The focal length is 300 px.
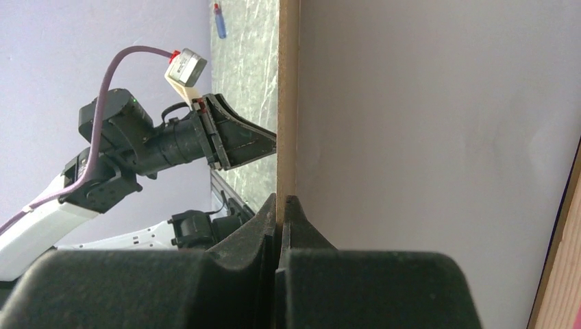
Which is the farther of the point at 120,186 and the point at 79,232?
the point at 79,232

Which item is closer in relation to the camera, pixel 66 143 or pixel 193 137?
pixel 193 137

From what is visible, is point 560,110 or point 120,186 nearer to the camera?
point 560,110

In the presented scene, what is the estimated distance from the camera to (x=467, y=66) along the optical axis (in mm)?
201

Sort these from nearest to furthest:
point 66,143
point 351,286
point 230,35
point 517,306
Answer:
point 351,286, point 517,306, point 230,35, point 66,143

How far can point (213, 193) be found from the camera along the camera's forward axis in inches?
35.13

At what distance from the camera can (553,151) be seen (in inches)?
6.56

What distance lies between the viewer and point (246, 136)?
1.291ft

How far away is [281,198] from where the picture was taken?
118 millimetres

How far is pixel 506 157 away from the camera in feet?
0.631

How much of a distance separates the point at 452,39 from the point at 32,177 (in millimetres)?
875

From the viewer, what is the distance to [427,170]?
0.757ft

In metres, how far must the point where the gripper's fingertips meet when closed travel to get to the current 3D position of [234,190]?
0.587

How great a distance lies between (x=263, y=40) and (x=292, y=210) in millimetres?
431

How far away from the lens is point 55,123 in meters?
0.679

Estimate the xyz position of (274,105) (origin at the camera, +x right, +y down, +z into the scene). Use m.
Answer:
(-0.034, -0.091, 0.475)

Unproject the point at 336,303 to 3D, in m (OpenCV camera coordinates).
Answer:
(0.004, 0.014, 0.030)

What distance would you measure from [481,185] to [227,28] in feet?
1.959

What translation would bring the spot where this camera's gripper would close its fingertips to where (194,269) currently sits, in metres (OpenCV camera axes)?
(-0.005, -0.007, -0.117)

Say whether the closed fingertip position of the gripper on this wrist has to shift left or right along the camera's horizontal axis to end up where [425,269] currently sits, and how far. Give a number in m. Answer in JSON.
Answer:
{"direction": "right", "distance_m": 0.020}

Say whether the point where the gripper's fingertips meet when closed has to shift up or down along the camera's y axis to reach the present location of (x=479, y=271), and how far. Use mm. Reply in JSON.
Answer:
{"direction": "down", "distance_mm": 60}

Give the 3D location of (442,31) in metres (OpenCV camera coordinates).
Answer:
(0.103, -0.093, 0.207)

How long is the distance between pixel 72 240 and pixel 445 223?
890mm

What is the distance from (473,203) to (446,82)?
0.090 metres

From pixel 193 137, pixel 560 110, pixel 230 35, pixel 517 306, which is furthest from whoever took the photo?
pixel 230 35

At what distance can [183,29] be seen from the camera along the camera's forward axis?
758 mm

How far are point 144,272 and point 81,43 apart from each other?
2.748 feet
